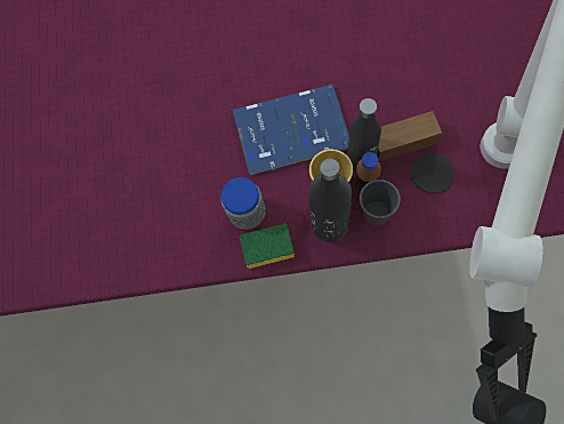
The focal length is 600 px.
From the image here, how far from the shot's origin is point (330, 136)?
1.268 meters

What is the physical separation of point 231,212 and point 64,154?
0.424m

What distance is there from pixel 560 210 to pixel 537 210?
46.3 cm

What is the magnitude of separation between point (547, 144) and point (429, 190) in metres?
0.437

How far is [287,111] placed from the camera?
129.5 cm

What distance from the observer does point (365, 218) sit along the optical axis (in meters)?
1.204

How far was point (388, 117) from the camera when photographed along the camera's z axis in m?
1.287

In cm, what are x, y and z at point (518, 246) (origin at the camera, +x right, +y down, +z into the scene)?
(30.9, 4.5, 76.8)

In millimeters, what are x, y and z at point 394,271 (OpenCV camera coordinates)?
(403, 213, 2132)

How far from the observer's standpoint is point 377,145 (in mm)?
1155

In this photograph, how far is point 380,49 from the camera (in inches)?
52.77

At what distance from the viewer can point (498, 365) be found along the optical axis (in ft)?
2.694

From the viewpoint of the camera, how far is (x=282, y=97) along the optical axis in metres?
1.306

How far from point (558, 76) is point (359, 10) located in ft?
2.173

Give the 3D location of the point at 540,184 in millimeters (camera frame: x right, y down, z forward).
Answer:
(346, -37, 788)

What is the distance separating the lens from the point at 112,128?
132.8cm

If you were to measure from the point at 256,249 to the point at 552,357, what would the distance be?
4.384ft
